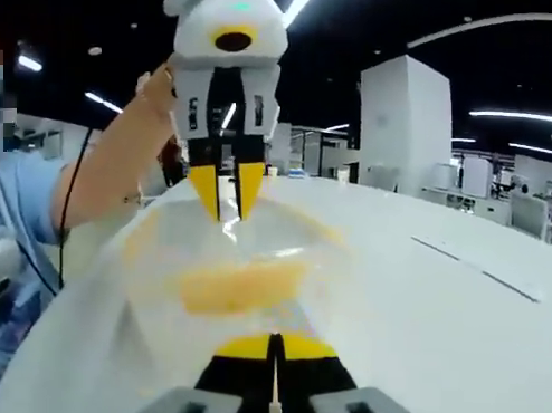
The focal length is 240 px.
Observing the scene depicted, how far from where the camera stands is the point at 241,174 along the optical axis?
178mm

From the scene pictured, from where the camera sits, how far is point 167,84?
0.700 feet

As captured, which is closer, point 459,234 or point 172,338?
point 172,338

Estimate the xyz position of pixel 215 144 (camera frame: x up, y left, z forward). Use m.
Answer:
(0.047, 0.045, 0.168)

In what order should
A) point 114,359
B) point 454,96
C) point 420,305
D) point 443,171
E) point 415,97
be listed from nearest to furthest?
1. point 114,359
2. point 420,305
3. point 443,171
4. point 415,97
5. point 454,96

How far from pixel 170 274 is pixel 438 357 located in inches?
11.24

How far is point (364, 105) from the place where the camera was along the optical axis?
3.347 meters

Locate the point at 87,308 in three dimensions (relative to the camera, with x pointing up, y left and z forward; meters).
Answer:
(-0.094, 0.186, 0.159)

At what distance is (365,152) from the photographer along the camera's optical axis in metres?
3.419

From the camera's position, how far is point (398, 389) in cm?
10.0

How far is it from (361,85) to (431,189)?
212.8 centimetres

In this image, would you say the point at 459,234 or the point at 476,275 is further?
the point at 459,234

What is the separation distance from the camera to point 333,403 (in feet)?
0.153

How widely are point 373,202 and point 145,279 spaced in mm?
795

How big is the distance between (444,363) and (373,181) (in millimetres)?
1967

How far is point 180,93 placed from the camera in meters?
0.155

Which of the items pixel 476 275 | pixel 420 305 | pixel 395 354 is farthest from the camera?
pixel 476 275

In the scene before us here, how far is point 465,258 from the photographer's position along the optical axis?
12.08 inches

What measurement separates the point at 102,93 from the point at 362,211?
5.427 metres

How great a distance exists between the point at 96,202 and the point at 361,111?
3926mm

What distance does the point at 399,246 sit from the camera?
36.9 cm

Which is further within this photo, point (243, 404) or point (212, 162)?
point (212, 162)

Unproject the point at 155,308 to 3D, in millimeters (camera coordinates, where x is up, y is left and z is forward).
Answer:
(-91, 111, 181)
